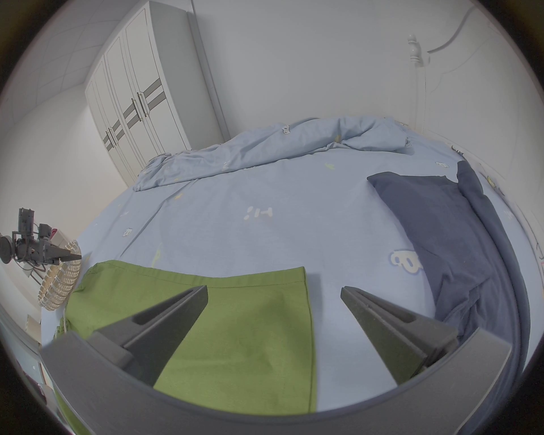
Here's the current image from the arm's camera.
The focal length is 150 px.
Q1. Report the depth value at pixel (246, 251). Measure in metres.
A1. 0.190m

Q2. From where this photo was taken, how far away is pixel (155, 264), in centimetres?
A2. 20.2cm

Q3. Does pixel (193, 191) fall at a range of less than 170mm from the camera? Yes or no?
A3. no

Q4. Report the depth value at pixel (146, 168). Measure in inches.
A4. 30.9in

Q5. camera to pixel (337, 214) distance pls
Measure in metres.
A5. 0.206m

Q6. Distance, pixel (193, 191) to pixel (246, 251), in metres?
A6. 0.308m

